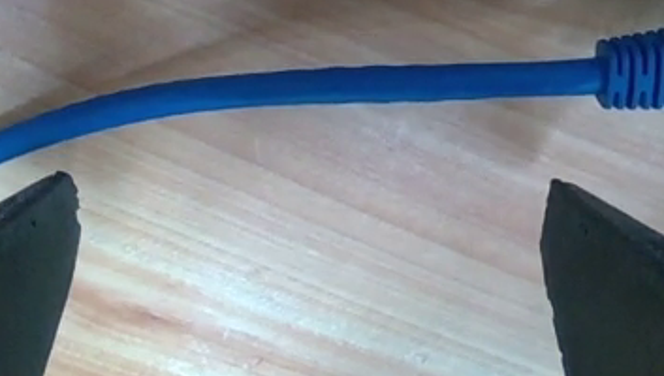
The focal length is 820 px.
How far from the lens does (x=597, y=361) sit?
0.408ft

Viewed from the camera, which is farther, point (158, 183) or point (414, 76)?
point (158, 183)

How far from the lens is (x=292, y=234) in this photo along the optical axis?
0.558ft

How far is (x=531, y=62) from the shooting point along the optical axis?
0.134 metres

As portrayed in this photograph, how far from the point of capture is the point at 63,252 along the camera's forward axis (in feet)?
0.468

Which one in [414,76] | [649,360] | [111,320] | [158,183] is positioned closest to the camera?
[649,360]

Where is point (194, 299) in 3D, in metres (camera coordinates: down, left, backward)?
(0.024, 0.030, -0.181)

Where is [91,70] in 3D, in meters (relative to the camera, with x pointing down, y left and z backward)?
(-0.021, 0.043, -0.144)

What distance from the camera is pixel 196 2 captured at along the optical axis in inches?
5.36

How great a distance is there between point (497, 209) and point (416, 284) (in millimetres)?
26

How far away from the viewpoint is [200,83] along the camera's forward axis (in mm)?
143

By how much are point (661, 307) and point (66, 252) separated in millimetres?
97

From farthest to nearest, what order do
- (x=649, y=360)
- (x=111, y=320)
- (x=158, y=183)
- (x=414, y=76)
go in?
(x=111, y=320) > (x=158, y=183) > (x=414, y=76) > (x=649, y=360)

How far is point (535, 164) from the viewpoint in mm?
161

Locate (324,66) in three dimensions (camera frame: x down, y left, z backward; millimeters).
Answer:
(-22, 1, -145)

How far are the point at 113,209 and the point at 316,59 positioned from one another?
0.175ft

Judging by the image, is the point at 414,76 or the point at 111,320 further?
the point at 111,320

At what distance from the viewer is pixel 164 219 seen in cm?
16.6

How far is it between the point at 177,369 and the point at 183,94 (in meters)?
0.079

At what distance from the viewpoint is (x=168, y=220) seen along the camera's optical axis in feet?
0.546

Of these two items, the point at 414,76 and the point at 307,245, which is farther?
the point at 307,245

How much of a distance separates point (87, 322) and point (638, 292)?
12.2 centimetres
